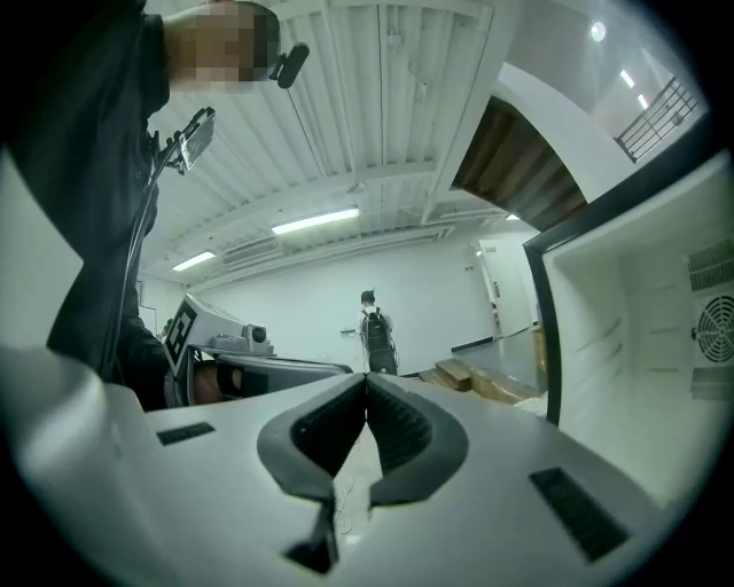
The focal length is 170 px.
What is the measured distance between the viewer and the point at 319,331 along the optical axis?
127.60 inches

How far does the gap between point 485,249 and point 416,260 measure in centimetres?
151.1

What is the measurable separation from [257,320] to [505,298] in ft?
17.01

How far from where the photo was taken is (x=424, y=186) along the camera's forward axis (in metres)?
2.27

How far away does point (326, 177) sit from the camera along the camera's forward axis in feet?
6.20

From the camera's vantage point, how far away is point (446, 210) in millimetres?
2614

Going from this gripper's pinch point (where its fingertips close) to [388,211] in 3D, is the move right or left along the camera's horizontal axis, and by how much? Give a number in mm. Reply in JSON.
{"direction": "right", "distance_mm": 381}

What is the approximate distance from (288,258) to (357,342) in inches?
81.42

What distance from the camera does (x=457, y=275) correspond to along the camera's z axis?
3.20 meters

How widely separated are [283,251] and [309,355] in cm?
208.4

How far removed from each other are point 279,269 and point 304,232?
1185 mm

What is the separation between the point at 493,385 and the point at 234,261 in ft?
14.72

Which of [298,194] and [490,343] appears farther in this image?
[490,343]

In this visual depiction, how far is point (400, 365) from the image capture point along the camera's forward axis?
2.98 meters

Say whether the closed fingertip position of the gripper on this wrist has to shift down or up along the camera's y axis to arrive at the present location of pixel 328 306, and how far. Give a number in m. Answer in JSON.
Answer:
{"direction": "down", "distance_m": 0.240}

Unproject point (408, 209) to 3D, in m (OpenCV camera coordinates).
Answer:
(0.725, -1.404, 2.746)

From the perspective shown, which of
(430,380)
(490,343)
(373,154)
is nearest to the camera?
(373,154)

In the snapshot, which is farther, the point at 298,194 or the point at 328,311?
the point at 328,311

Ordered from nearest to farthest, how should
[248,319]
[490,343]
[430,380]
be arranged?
[430,380], [490,343], [248,319]

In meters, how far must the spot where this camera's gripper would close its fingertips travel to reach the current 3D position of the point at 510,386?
1.94

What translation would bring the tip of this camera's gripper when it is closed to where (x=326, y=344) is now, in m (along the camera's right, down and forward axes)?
(-0.754, 0.956, 3.075)

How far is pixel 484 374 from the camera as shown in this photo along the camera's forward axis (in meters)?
1.67

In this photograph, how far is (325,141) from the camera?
55.78 inches

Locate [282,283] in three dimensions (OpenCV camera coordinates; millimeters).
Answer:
(-1793, -169, 3513)

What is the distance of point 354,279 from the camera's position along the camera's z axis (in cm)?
337.7

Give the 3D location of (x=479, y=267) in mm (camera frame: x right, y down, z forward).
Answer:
(2334, -492, 3176)

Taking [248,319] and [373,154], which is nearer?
[373,154]
